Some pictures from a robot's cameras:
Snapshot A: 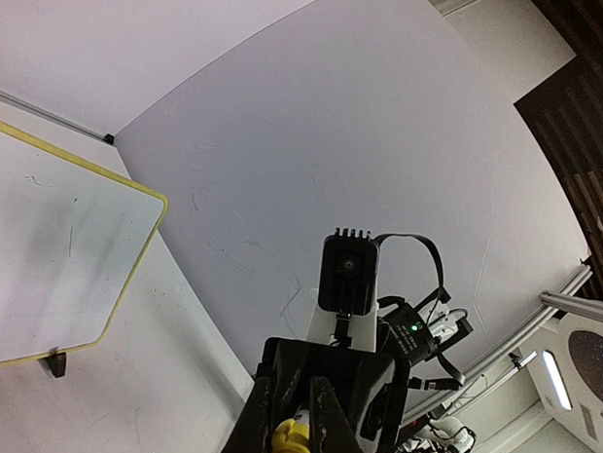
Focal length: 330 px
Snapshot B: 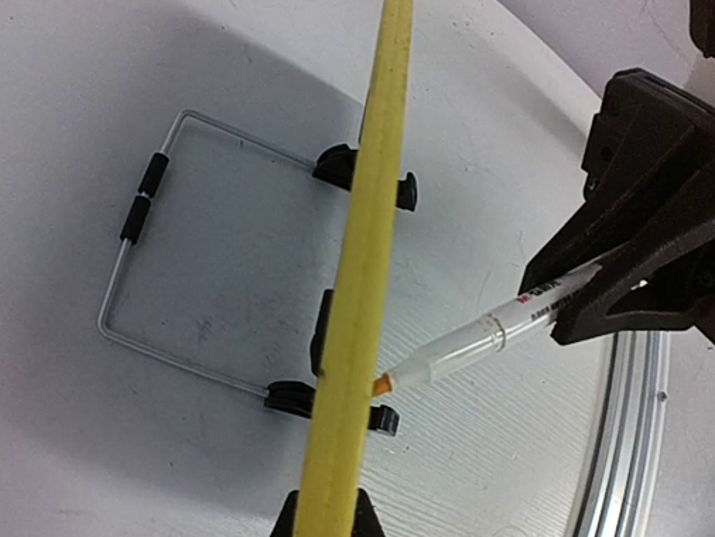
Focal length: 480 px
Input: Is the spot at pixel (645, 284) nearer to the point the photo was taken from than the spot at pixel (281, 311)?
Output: yes
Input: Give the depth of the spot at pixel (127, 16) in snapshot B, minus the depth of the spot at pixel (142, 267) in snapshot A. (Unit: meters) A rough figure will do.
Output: -0.30 m
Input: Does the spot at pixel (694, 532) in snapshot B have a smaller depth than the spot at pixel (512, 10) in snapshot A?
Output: yes
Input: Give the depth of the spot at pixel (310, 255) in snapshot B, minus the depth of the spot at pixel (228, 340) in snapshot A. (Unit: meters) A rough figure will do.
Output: -0.49 m
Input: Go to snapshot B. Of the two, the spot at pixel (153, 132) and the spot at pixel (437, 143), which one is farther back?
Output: the spot at pixel (437, 143)
